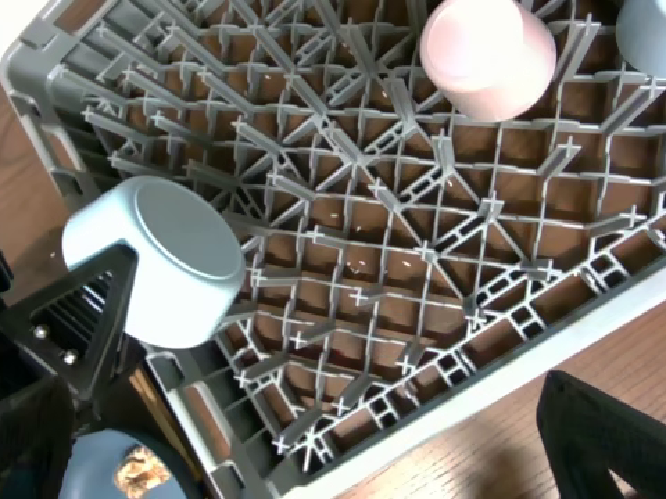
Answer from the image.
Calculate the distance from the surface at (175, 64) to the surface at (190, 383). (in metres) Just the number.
0.306
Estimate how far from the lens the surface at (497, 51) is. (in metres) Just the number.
0.248
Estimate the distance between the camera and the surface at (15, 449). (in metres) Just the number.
0.071
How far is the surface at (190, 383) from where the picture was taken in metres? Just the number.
0.354
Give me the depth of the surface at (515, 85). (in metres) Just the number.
0.269
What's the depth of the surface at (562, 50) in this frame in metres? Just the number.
0.340
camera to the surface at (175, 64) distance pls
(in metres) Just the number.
0.437
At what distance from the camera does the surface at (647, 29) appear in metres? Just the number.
0.265
